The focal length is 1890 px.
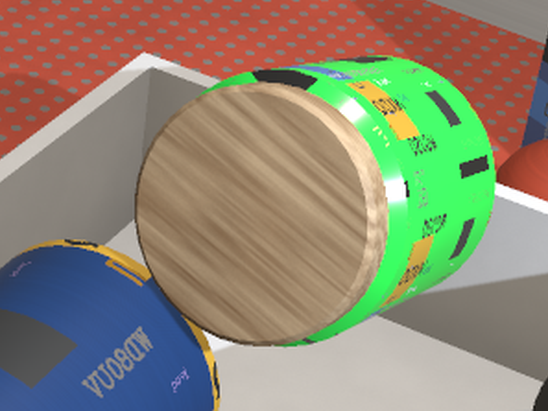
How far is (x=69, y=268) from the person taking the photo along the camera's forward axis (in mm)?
593

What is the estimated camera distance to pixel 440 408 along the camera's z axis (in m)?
0.699

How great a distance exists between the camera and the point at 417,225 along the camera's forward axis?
23.11 inches

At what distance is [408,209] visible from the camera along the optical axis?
1.896 feet
